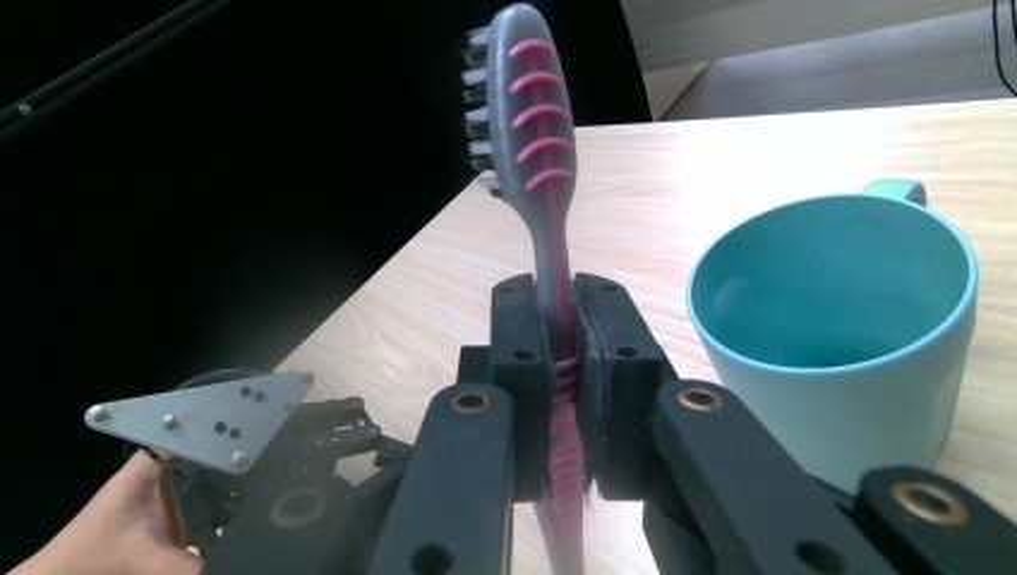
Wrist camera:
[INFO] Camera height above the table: 242mm
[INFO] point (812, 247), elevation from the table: 78mm
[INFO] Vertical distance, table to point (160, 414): 152mm
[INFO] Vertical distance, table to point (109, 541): 116mm
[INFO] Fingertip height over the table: 172mm
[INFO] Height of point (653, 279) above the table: 0mm
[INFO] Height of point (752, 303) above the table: 62mm
